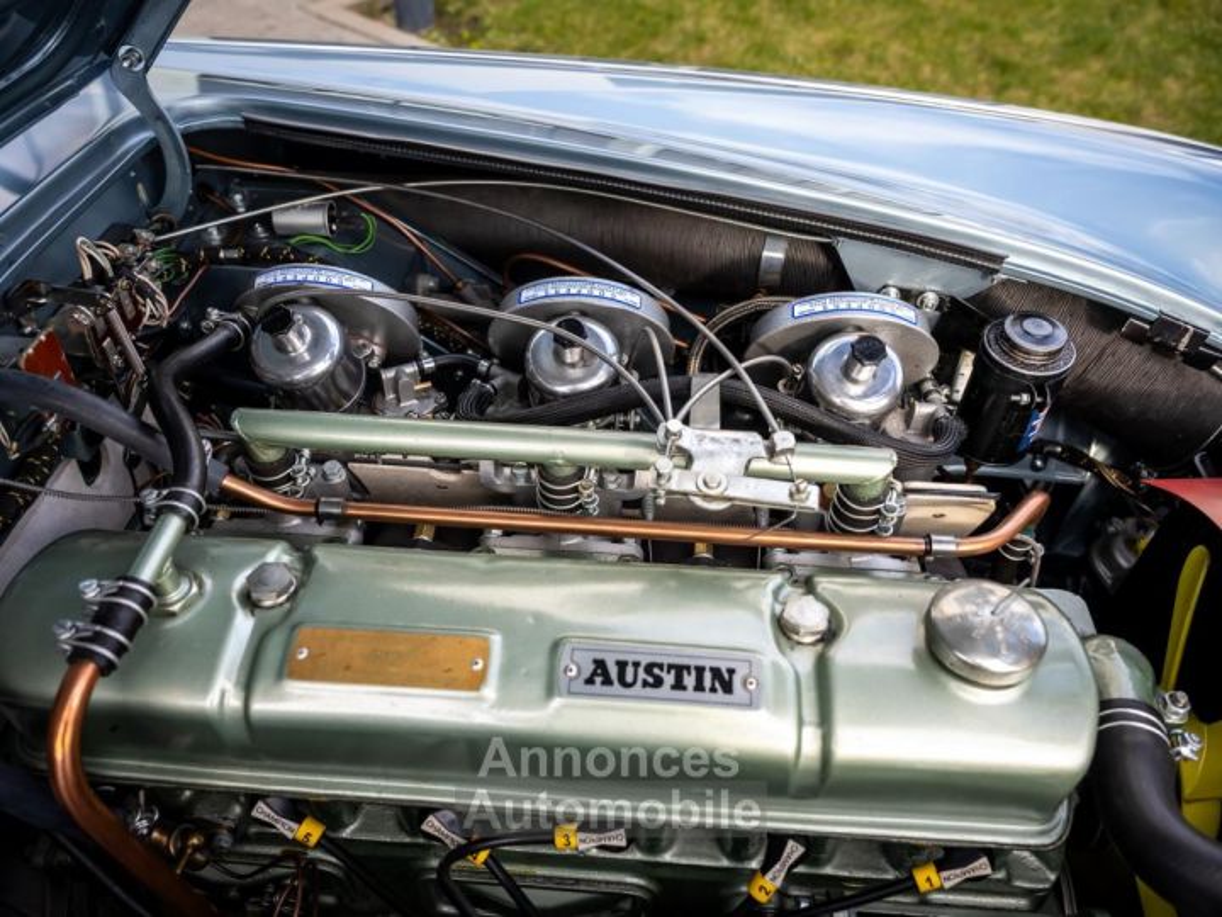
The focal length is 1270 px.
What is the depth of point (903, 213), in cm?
93.2
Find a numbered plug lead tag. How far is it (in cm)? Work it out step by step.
Position in the image: (949, 875)
Edge pixels: (913, 880), (992, 866)
Size in pixels = sqrt((992 - 913)^2 + (880 - 866)^2) = 80 px
Actual size: about 4.9 cm
Distance from the camera = focal length * actual size / size in pixels = 1270 * 4.9 / 80 = 77.8 cm
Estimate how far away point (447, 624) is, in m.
0.74
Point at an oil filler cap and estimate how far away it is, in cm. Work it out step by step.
Position in the image: (985, 632)
Edge pixels: (929, 607), (1041, 658)
Size in pixels = sqrt((1041 - 929)^2 + (658 - 607)^2) = 123 px
Actual size: about 6.9 cm
Distance from the camera = focal length * actual size / size in pixels = 1270 * 6.9 / 123 = 71.2 cm
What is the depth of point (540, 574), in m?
0.77
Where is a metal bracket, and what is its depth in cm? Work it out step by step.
Position in the image: (148, 104)
Edge pixels: (141, 11), (177, 218)
Size in pixels = sqrt((177 - 141)^2 + (218 - 11)^2) = 210 px
Actual size: about 15.1 cm
Distance from the camera = focal length * actual size / size in pixels = 1270 * 15.1 / 210 = 91.3 cm
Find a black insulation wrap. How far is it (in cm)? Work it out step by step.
Position in the image: (744, 399)
Edge pixels: (486, 416), (961, 440)
Size in pixels = sqrt((961 - 486)^2 + (440 - 416)^2) = 476 px
Actual size: about 31.4 cm
Distance from the camera = focal length * actual size / size in pixels = 1270 * 31.4 / 476 = 83.8 cm
